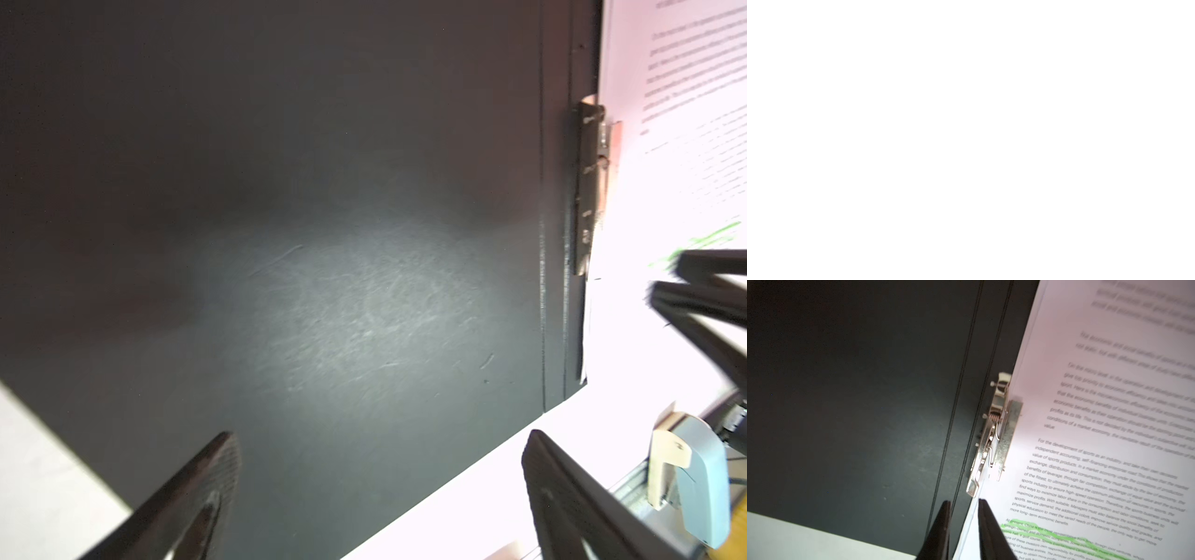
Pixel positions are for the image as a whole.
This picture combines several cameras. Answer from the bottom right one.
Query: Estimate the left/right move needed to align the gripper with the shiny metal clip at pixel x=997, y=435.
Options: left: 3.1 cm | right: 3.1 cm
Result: right: 3.1 cm
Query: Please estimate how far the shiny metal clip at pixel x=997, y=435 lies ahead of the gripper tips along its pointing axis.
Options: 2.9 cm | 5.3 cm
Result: 5.3 cm
